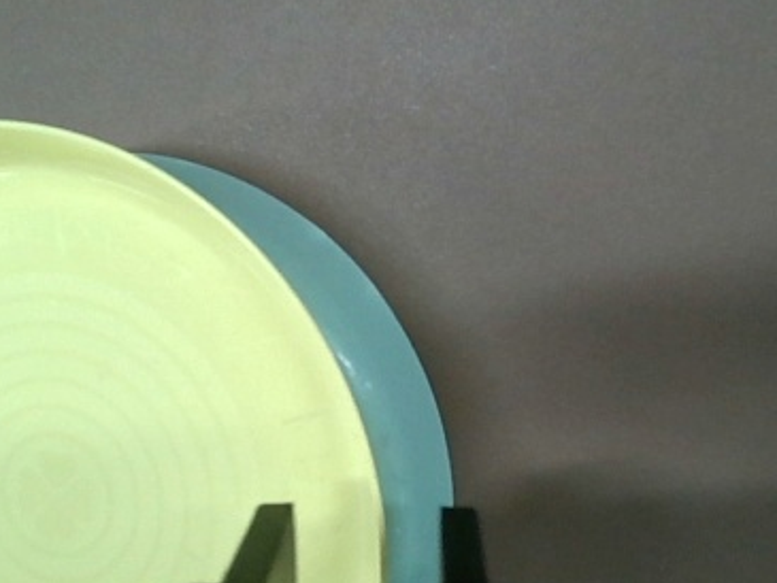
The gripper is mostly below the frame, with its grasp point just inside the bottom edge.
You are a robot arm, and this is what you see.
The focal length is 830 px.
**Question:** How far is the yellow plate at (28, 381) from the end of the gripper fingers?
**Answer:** 11.3 cm

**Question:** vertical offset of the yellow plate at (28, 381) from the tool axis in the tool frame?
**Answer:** 2.0 cm up

